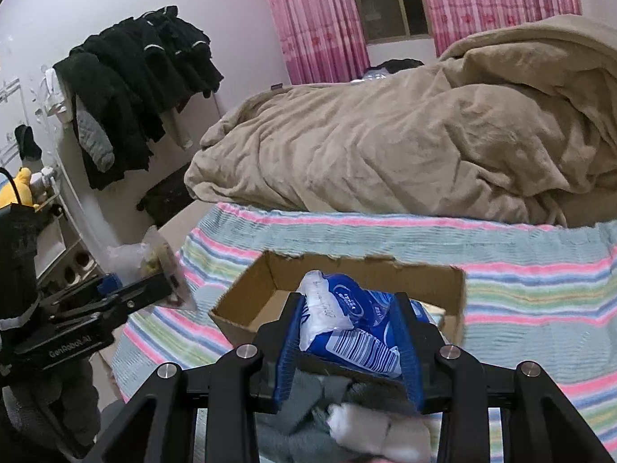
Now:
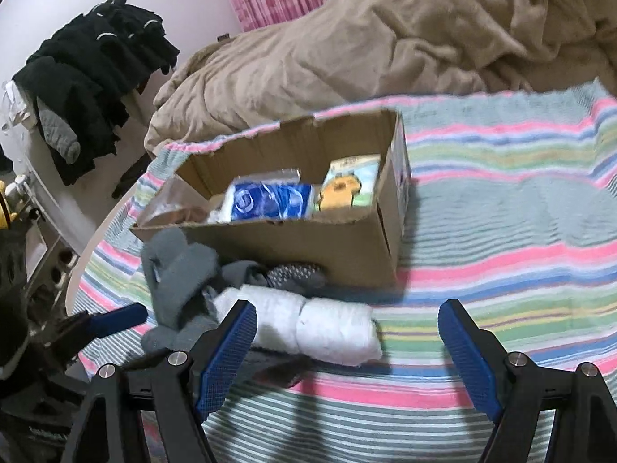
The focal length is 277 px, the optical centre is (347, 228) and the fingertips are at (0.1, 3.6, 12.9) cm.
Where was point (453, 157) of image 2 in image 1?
[494, 298]
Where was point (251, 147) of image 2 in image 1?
[330, 263]
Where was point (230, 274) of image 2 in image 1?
[331, 393]
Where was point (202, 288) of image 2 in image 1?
[311, 409]
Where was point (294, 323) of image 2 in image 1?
[381, 439]
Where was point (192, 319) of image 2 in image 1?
[303, 431]
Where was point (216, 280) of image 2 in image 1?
[322, 401]
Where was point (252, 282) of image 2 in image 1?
[349, 399]
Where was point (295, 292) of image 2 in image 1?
[380, 410]
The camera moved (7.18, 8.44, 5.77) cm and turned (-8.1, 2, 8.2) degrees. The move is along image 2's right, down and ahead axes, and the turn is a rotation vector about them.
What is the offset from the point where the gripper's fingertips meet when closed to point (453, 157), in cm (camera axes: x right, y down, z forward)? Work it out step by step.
Match in image 1: (494, 298)
Lens distortion: too large to triangulate
Depth ≈ 24.8 cm
Right of the camera ≈ 10.3 cm
Down from the camera ≈ -6.8 cm
Offset = (right, down, depth) − fingertips = (10.3, -6.8, 24.8) − (0.1, 3.6, 12.9) = (10.2, -10.4, 11.9) cm
Between the fingers? no
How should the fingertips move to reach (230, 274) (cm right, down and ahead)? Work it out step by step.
Match in image 1: (331, 393)
Lens distortion: too large to triangulate
Depth ≈ 15.4 cm
Right of the camera ≈ -7.0 cm
Down from the camera ≈ 2.8 cm
Offset = (right, down, depth) − fingertips = (-7.0, 2.8, 15.4) − (0.1, 3.6, 12.9) = (-7.1, -0.8, 2.5) cm
Between the fingers? no
